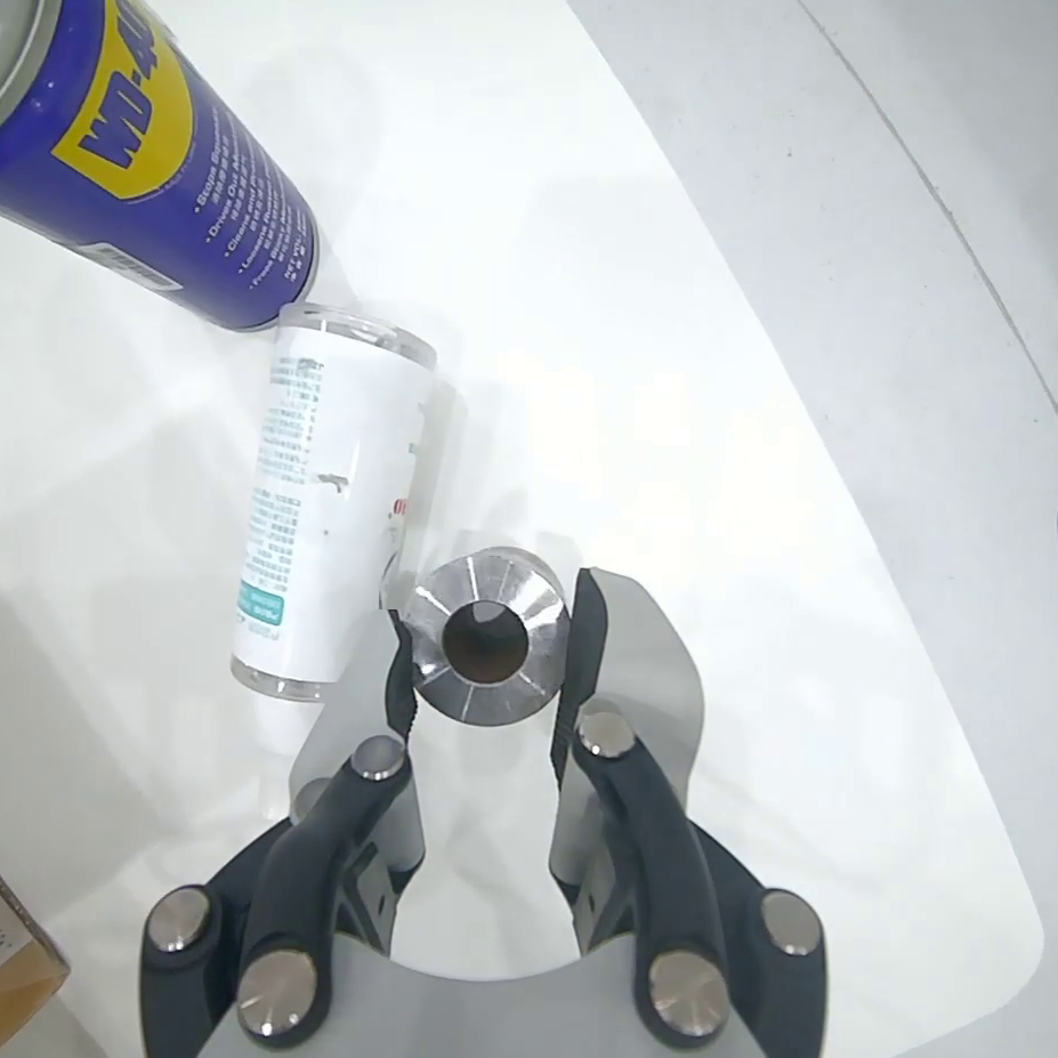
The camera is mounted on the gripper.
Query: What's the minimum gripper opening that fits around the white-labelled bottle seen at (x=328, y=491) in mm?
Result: 36 mm.
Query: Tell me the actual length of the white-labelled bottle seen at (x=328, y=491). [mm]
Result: 91 mm.
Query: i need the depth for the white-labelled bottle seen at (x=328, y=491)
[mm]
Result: 124 mm.
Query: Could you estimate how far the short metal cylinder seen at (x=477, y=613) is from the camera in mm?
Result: 115 mm.
